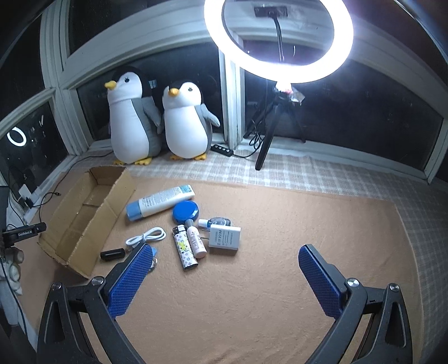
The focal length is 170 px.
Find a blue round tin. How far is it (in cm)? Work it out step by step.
Position in the image: (185, 211)
Edges: (172, 214), (199, 209)
Size in pixels = √((199 - 172)² + (214 - 209)²) = 27 px
True size ≈ 5.3 cm
Distance from the camera = focal length · true size / size in pixels = 170 · 5.3 / 27 = 33.4 cm
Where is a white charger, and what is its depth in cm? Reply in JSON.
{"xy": [225, 237], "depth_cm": 25.9}
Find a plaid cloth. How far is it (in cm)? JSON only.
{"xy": [322, 174], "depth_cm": 39.6}
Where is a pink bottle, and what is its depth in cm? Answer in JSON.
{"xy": [196, 242], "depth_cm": 26.3}
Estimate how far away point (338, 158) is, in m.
0.442
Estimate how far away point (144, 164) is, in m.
0.471
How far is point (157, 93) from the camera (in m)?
0.452
